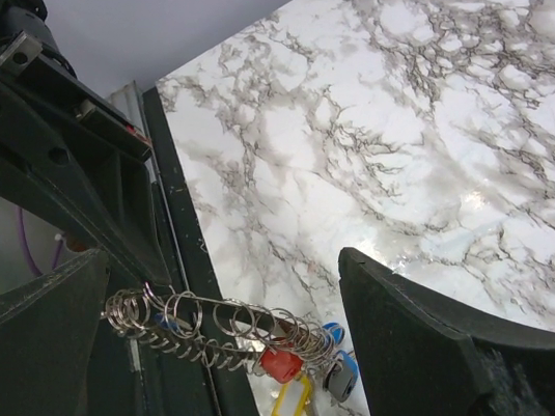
* **the yellow tag at [290, 406] left-right relation to gripper:** right
